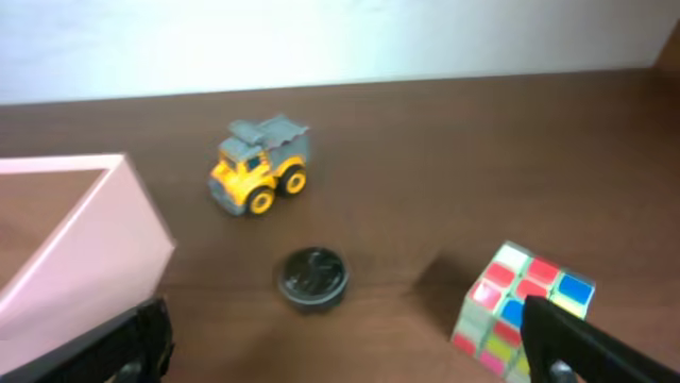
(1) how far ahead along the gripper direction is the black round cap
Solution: 13.5 cm.
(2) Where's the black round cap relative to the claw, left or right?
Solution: Left.
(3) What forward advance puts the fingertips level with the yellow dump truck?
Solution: 23.6 cm.
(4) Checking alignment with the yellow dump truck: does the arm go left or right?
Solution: Left.
